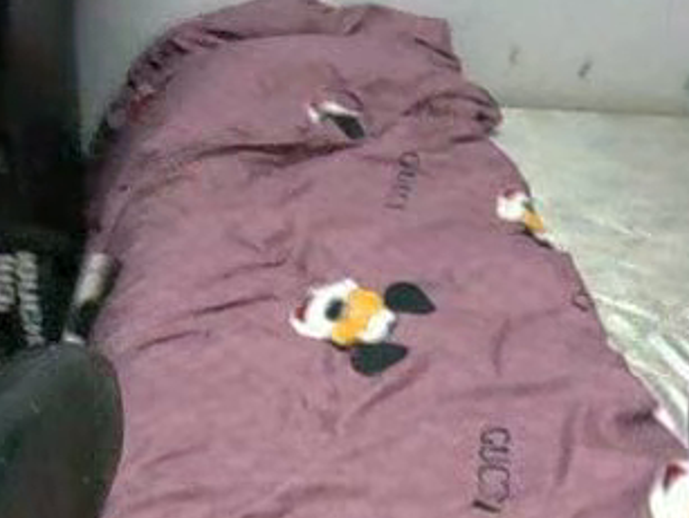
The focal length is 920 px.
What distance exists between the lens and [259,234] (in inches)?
36.60

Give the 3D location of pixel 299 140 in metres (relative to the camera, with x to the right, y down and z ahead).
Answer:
(-0.055, -0.141, 1.110)

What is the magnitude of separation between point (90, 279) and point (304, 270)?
260mm

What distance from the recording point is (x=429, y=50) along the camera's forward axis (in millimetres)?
1343

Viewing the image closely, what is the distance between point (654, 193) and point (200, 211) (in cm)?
60.2

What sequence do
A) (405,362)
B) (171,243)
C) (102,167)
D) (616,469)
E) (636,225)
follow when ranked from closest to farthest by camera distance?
(616,469) < (405,362) < (171,243) < (636,225) < (102,167)

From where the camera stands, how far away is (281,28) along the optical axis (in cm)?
131.7

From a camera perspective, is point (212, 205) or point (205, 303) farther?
point (212, 205)

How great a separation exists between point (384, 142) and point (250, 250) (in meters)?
0.316

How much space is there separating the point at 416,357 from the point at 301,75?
0.585 m

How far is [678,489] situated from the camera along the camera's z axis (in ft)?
2.058

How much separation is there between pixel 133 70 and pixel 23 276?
0.409 m

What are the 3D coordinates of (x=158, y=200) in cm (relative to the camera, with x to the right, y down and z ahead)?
(-20.1, -6.1, 98.8)

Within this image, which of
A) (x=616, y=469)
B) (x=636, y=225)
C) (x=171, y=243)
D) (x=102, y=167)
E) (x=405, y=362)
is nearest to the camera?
(x=616, y=469)

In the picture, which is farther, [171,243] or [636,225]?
[636,225]

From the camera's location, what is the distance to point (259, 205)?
0.986 m

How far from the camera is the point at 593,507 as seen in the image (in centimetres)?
60.5

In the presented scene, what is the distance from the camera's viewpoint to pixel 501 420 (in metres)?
0.692

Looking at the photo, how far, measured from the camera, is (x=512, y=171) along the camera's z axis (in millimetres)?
1140

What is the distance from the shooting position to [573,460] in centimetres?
64.8

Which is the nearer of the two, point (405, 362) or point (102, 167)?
point (405, 362)

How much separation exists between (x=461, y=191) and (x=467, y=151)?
0.122 meters

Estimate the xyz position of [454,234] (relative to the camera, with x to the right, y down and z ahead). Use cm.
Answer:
(11.6, -2.5, 96.9)
